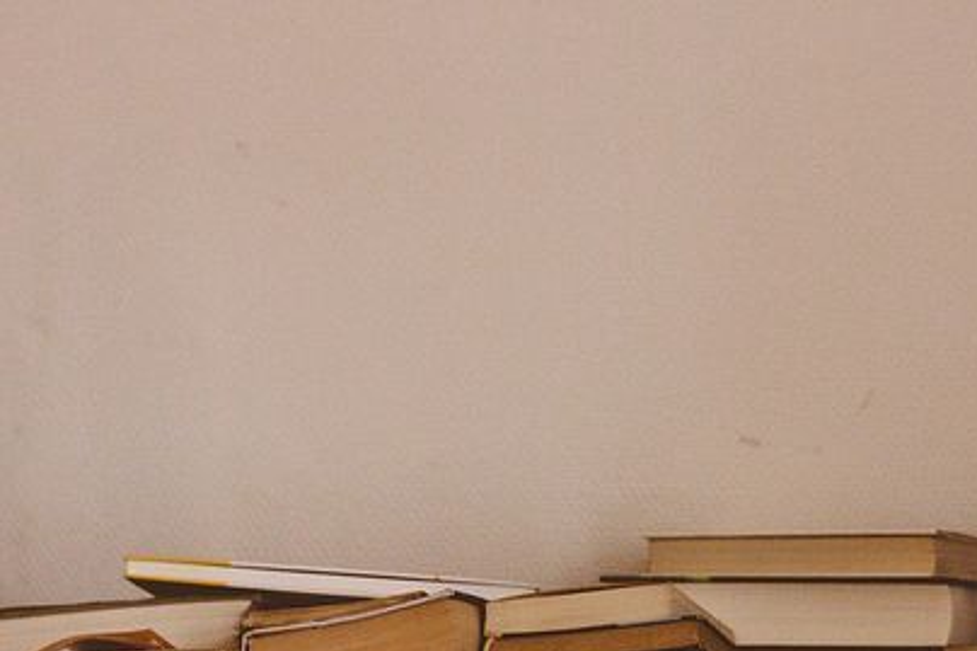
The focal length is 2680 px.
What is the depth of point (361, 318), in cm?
180.4
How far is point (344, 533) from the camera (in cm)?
179.0
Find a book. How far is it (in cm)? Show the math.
Pixel: (298, 579)
Edges: (124, 569), (530, 589)
Span in the image = sqrt((530 - 124)^2 + (589 - 569)^2) = 406 px
Physical span: about 22.9 cm
Depth = focal length * physical span / span in the image = 2680 * 22.9 / 406 = 151.2 cm
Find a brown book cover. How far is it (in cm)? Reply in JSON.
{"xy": [629, 649], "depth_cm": 145.2}
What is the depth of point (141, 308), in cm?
182.3
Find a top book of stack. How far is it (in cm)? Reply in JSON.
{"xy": [825, 557], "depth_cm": 154.6}
